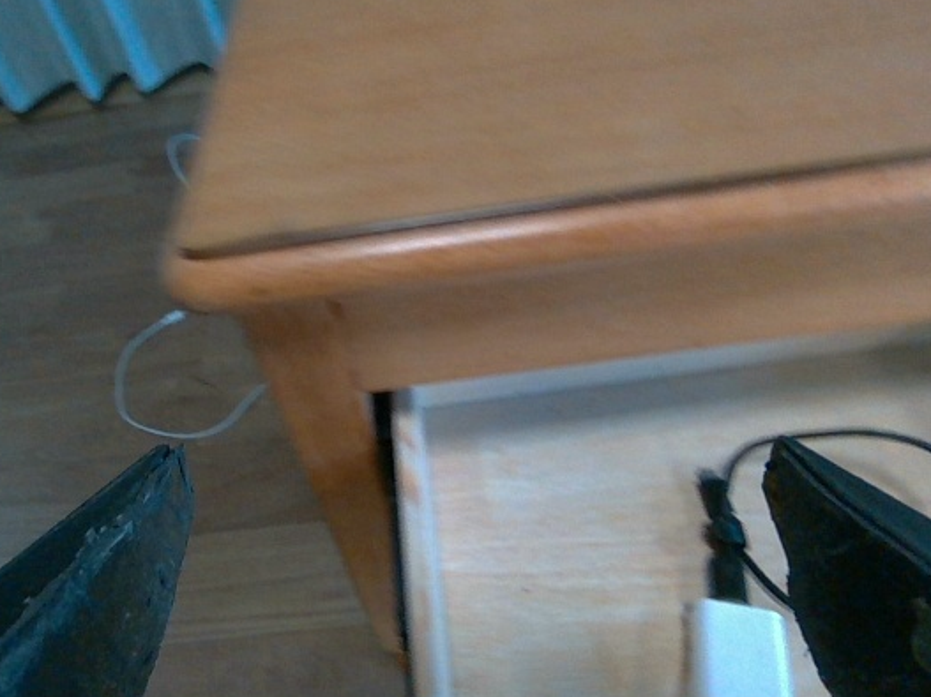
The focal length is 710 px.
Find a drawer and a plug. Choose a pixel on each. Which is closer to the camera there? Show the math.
Drawer: at (557, 553), depth ≈ 37.2 cm
Plug: at (741, 683), depth ≈ 29.6 cm
Compare the depths: 29.6 < 37.2
Closer to the camera: plug
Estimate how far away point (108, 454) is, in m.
0.860
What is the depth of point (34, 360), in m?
0.994
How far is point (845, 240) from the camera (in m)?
0.266
